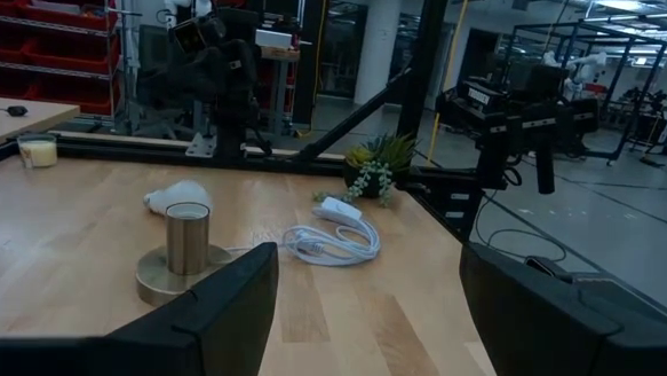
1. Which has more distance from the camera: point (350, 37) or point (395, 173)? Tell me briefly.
It's point (350, 37).
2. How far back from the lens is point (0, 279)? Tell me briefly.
Maybe 0.34 metres.
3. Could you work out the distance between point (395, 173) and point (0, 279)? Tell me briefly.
It's about 0.58 metres.
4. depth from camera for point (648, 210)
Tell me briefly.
3.32 metres.
